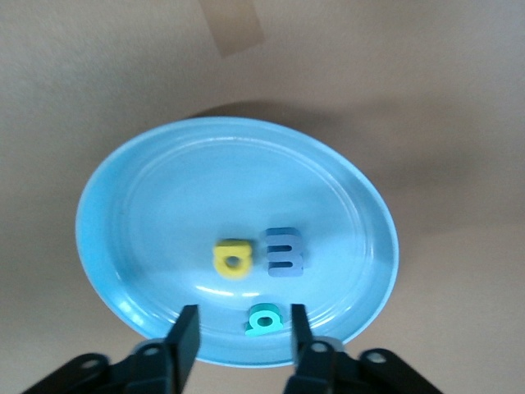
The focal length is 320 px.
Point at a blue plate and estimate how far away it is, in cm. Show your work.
Position in the image: (164, 205)
Edge pixels: (89, 179), (384, 303)
Size in the image = √((384 - 89)² + (303 - 179)²) = 320 px
Actual size ≈ 19.2 cm
Depth = focal length · actual size / size in the image = 320 · 19.2 / 320 = 19.2 cm
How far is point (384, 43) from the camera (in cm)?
15.2
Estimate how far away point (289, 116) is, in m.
0.172
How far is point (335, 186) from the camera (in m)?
0.184
